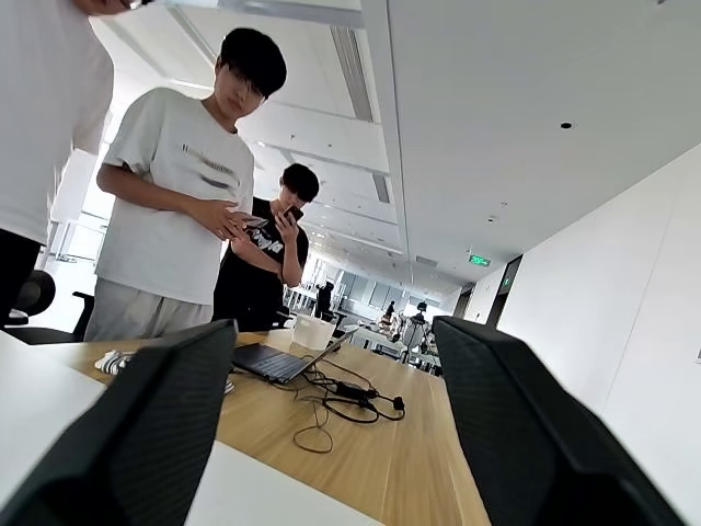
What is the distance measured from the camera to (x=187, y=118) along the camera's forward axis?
95.2 cm

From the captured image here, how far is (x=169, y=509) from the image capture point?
0.066 m

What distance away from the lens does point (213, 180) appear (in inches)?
39.33

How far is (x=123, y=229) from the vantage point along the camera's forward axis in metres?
0.933

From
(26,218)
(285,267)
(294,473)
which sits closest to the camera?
(294,473)

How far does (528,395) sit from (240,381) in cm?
82.7

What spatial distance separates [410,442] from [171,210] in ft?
2.840

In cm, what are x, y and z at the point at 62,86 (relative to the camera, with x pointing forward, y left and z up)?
(73.6, 64.1, 45.1)

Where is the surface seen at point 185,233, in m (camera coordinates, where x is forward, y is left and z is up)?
(0.974, 0.475, 0.154)

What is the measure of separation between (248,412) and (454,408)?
2.036 feet

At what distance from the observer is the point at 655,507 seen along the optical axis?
0.044 metres

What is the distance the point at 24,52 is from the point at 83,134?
205 mm

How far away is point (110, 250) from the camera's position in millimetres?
940

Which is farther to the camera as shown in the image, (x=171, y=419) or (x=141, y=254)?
(x=141, y=254)

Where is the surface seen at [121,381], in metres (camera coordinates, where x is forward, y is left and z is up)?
(0.063, 0.043, -0.018)

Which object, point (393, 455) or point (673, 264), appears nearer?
point (393, 455)

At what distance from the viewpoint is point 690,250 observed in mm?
1476

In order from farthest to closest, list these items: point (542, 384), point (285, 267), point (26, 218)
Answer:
point (285, 267), point (26, 218), point (542, 384)

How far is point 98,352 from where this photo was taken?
0.677 meters

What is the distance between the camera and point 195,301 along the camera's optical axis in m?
1.030

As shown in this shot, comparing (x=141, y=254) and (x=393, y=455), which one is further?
(x=141, y=254)

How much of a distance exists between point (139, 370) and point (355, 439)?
66.6cm

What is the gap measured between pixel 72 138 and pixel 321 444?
3.007 ft
